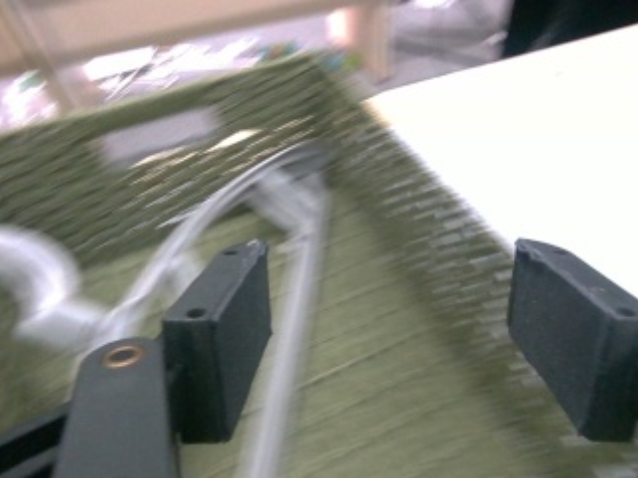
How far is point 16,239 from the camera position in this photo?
0.760 ft

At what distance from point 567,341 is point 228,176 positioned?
12.92 inches

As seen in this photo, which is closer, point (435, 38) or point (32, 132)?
point (32, 132)

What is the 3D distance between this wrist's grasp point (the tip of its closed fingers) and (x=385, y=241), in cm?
20.4

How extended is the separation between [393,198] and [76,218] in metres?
0.245

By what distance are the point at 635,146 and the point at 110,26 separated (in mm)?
1552

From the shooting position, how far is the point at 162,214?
0.371 metres

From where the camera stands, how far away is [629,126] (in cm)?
43.4

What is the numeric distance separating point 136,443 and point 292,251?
287 millimetres

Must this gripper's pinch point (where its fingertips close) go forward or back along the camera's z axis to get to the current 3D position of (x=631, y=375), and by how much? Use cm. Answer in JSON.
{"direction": "back", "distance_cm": 4.5}

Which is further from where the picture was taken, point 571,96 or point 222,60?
point 222,60

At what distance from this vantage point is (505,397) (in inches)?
8.98

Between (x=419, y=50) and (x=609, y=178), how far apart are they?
1.805 meters

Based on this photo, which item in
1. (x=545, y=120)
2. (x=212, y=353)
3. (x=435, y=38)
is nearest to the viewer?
(x=212, y=353)

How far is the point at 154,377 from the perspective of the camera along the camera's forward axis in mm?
62

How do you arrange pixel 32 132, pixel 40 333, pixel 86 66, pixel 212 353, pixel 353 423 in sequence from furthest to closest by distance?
1. pixel 86 66
2. pixel 32 132
3. pixel 353 423
4. pixel 40 333
5. pixel 212 353

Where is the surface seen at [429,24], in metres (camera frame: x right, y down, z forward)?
(0.568, -1.099, 2.160)

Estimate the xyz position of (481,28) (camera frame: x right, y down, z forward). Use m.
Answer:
(0.797, -1.032, 2.043)

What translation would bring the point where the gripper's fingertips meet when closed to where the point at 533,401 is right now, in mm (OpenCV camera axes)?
(85, 73, 92)

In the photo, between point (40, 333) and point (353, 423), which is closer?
point (40, 333)

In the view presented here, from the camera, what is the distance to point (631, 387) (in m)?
0.066

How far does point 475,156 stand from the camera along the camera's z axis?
16.44 inches

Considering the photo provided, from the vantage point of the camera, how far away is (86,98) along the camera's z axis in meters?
1.732

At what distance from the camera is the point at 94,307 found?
32.6 centimetres

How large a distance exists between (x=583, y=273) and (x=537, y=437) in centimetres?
17.3

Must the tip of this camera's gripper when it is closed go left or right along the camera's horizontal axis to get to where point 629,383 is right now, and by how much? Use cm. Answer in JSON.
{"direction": "right", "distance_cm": 3.1}

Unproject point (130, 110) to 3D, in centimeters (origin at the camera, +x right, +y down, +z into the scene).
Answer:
(-13.0, -8.9, 31.0)
